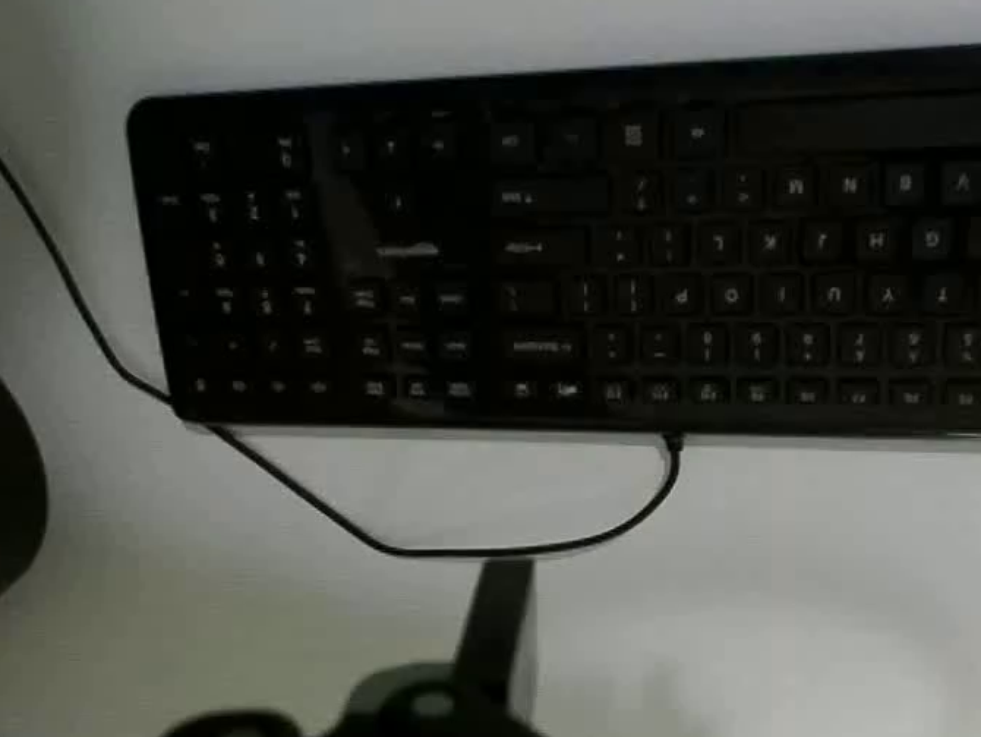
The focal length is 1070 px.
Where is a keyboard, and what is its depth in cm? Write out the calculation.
Position in the image: (962, 239)
Edges: (736, 62), (754, 432)
Span in the image = sqrt((754 - 736)^2 + (432 - 62)^2) = 370 px
Real span ≈ 13.5 cm
Distance from the camera = focal length * real span / span in the image = 1070 * 13.5 / 370 = 39.0 cm
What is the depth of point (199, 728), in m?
0.107
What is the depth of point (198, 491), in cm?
52.5
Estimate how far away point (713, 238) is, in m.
0.398
